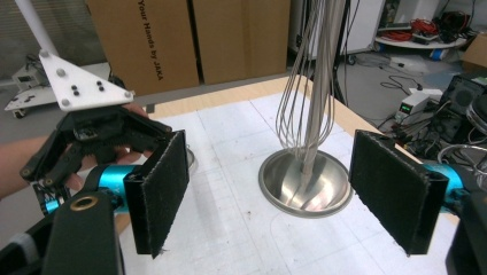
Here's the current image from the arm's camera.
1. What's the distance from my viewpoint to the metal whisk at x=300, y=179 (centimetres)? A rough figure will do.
39
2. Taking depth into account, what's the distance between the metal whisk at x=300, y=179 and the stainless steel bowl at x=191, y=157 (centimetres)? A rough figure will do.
19
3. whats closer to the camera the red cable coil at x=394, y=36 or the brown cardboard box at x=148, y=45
brown cardboard box
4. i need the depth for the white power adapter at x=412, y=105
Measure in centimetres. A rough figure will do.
142
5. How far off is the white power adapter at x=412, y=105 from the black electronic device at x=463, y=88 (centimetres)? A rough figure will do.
23
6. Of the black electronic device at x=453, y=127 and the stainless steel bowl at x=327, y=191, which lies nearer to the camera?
stainless steel bowl
